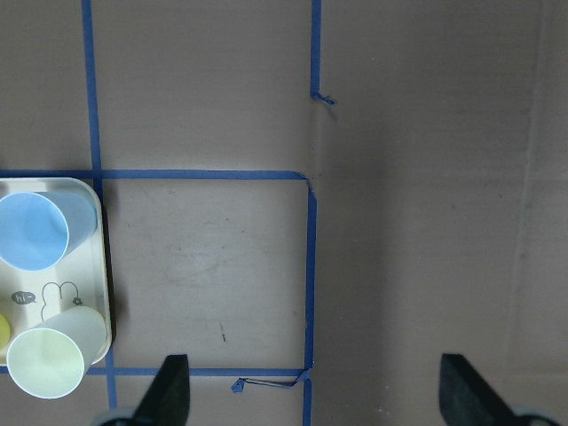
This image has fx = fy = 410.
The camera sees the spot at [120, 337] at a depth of 49.2 cm.
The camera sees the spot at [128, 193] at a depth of 46.3 cm.
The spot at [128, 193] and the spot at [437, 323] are 38.9 cm apart.
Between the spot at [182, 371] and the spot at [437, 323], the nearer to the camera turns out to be the spot at [182, 371].
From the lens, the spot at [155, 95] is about 44.4 cm away.
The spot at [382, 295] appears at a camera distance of 48.3 cm.
